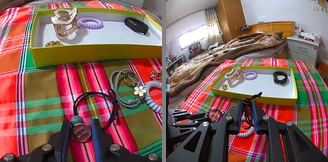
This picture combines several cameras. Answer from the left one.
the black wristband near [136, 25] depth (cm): 25
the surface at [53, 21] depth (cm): 19
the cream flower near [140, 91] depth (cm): 14
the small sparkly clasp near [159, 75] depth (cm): 18
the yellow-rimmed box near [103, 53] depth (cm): 17
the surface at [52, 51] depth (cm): 15
